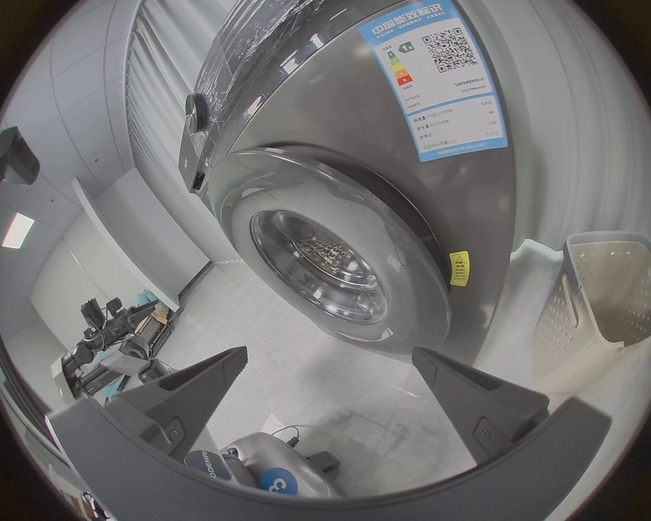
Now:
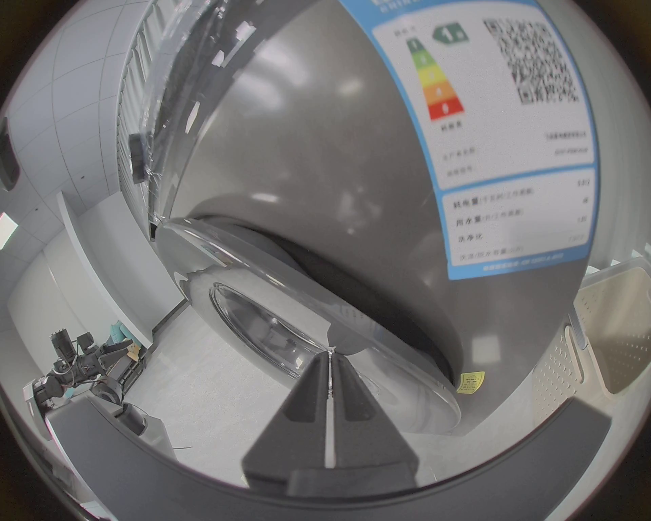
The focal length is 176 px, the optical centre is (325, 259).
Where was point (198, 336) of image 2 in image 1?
[223, 294]
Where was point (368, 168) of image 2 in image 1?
[374, 107]
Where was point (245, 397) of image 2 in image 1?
[270, 341]
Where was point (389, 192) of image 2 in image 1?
[384, 117]
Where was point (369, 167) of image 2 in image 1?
[375, 106]
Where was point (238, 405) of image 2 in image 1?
[263, 349]
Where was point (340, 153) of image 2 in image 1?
[361, 101]
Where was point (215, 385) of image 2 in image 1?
[242, 335]
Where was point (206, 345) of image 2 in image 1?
[232, 301]
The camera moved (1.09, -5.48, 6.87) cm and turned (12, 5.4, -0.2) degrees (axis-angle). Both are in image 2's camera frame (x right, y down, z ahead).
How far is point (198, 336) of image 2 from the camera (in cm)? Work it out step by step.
Same point in image 1: (223, 294)
Lens distortion: too large to triangulate
Estimated depth ≈ 153.6 cm
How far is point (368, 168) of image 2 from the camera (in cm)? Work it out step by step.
Same point in image 1: (374, 107)
Lens distortion: too large to triangulate
Estimated depth ≈ 5.1 cm
